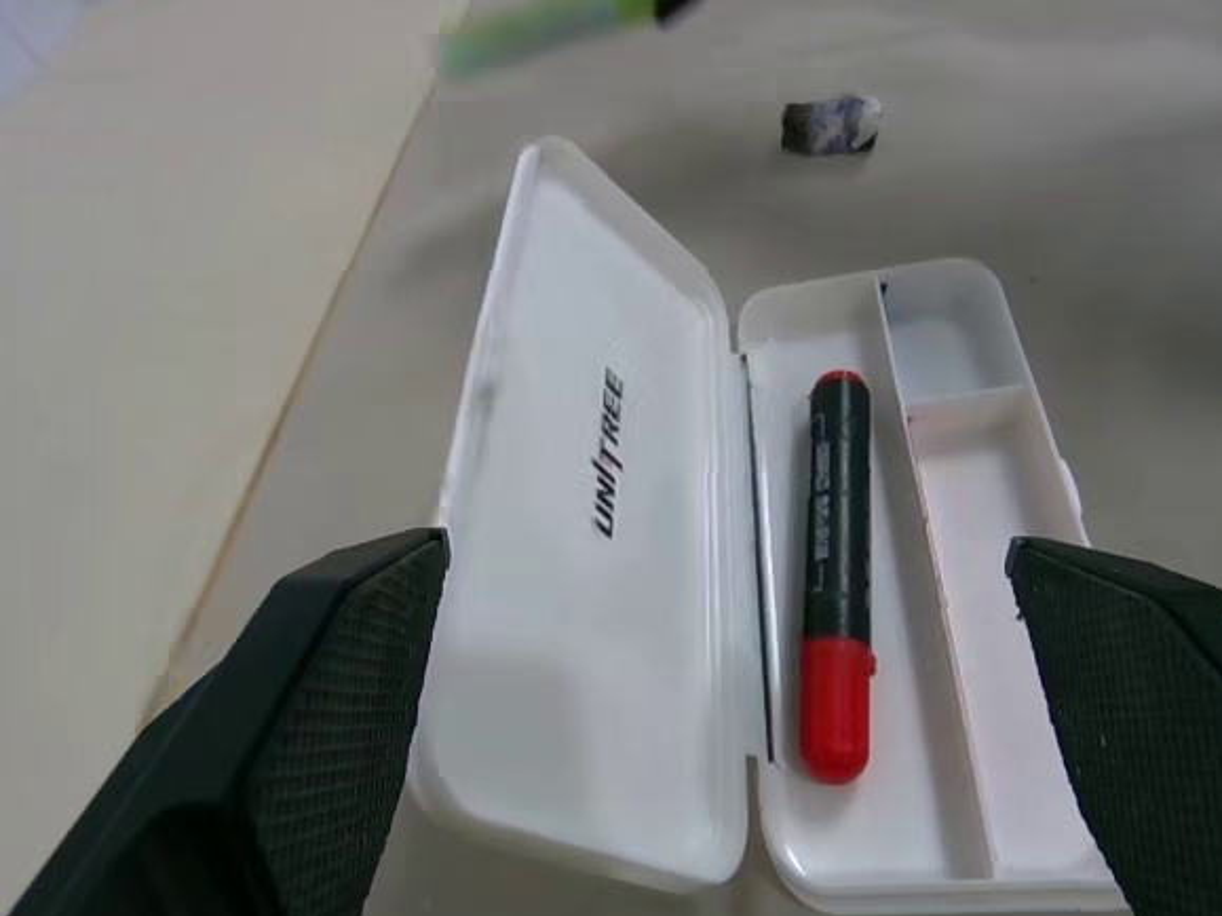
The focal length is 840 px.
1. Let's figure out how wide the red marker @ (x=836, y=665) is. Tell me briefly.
0.015 m or so.
